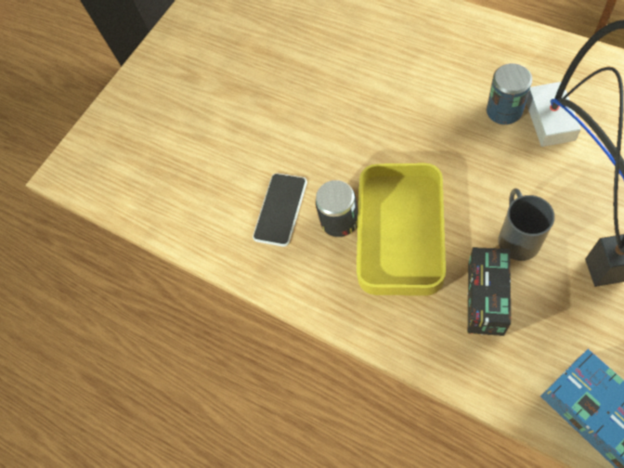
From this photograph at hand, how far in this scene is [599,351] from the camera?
102.5cm

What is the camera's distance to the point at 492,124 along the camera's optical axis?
1244mm

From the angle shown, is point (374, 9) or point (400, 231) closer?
point (400, 231)

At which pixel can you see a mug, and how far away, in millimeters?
[526,220], 1123 millimeters

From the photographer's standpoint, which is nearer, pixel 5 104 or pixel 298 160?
pixel 298 160

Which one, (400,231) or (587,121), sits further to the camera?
(400,231)

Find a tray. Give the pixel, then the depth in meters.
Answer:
(401, 229), 1.168 meters

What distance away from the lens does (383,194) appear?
120.6 centimetres

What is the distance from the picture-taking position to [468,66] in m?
1.315

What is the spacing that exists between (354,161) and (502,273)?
395 mm

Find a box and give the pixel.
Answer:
[488,292]

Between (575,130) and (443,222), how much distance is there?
1.074 ft

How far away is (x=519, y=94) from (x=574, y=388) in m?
0.550

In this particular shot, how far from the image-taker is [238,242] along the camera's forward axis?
1207mm

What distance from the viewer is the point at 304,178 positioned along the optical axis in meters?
1.240

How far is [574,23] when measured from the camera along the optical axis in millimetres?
2229

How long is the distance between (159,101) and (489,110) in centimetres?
73.1

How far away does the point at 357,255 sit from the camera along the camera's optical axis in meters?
1.113

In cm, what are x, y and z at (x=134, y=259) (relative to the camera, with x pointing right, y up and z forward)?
(-60.0, -8.6, 205.5)

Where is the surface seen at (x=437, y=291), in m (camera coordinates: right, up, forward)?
(0.231, -0.105, 1.104)
